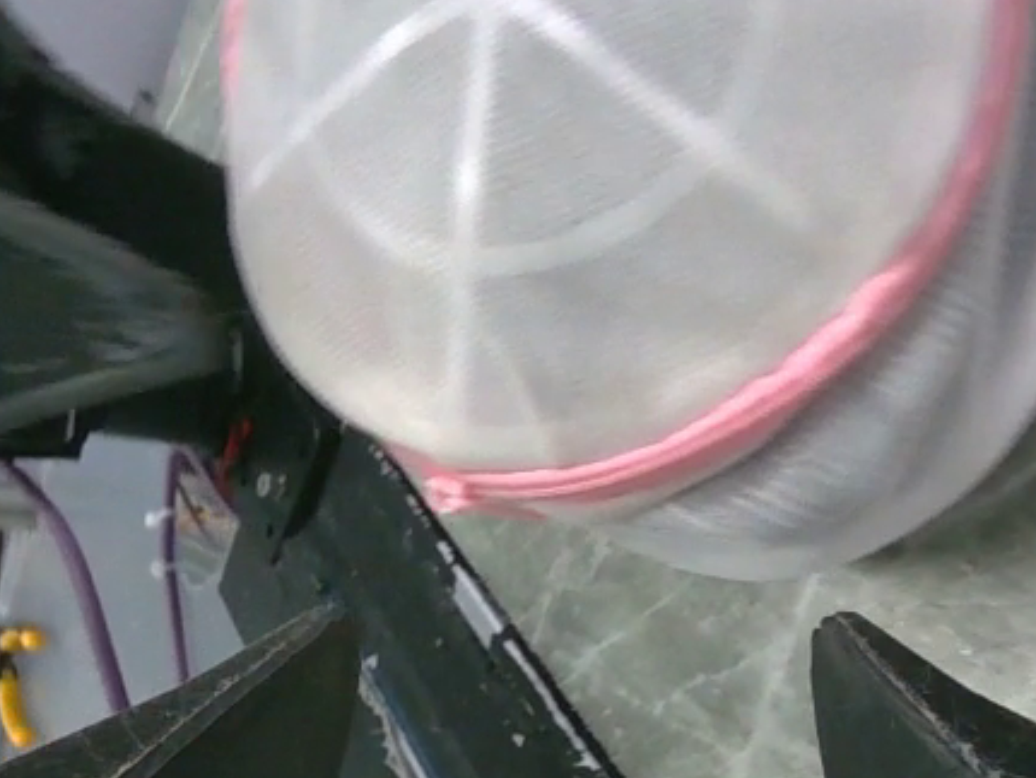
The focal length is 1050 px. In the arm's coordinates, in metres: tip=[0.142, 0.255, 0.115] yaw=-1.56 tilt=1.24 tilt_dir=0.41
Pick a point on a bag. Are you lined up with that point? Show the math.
Bag: at (685, 181)
Going straight down, the gripper lands at: (969, 653)
Gap right in the picture: about 0.010 m (as if seen from straight overhead; perspective puts the point's pixel left of the landing spot)
Gap up in the picture: about 0.070 m
Picture right, in the arm's axes = (cos(yaw), sin(yaw)) = (cos(-1.56), sin(-1.56)) = (0.011, -1.000)
Picture up, in the arm's axes = (-sin(yaw), cos(yaw)) = (1.000, 0.011)
Move = gap right * picture right + gap up * picture up = 0.010 * (0.011, -1.000) + 0.070 * (1.000, 0.011) = (0.070, -0.009) m
Goal = tip + move = (0.142, 0.255) + (0.070, -0.009) = (0.212, 0.246) m
Distance to move = sqrt(0.070^2 + (-0.009)^2) = 0.071 m
Lined up (within 0.02 m)? 0.071 >= 0.02, so no
